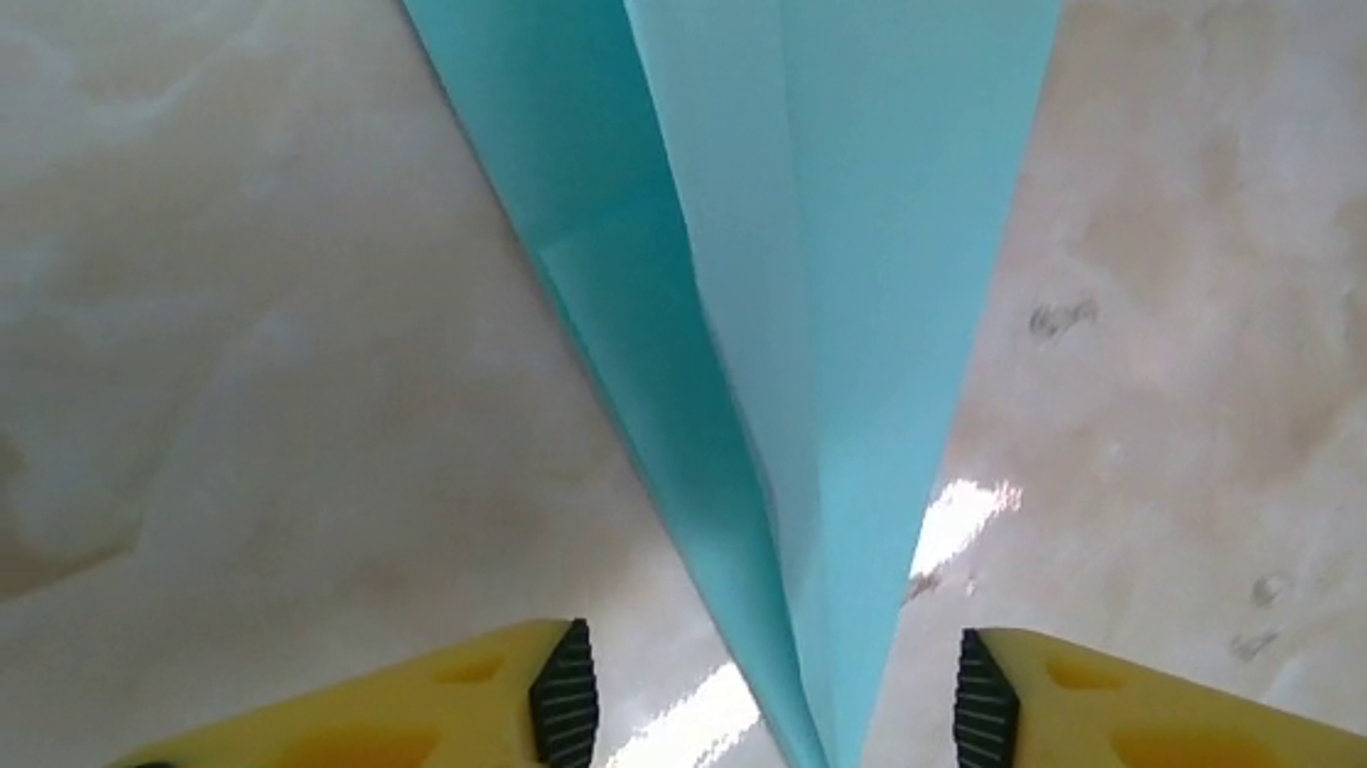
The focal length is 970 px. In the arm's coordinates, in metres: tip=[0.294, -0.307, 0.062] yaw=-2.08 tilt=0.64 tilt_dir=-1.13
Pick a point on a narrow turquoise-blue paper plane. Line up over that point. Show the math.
Narrow turquoise-blue paper plane: pixel (835, 214)
Where the gripper would land: (640, 576)
Offset right in the image ≈ 0.029 m
Offset up in the image ≈ 0.053 m
Image right, in the arm's axes = (cos(yaw), sin(yaw)) = (cos(-2.08), sin(-2.08)) = (-0.487, -0.873)
Image up, in the arm's axes = (-sin(yaw), cos(yaw)) = (0.873, -0.487)
Move = offset right × image right + offset up × image up = 0.029 × (-0.487, -0.873) + 0.053 × (0.873, -0.487) = (0.032, -0.051) m
Target = tip + move = (0.294, -0.307) + (0.032, -0.051) = (0.326, -0.358) m
Length of the move = √(0.032² + (-0.051)²) = 0.060 m
Lined up to begin with (within 0.02 m)? 0.060 ≥ 0.02, so no
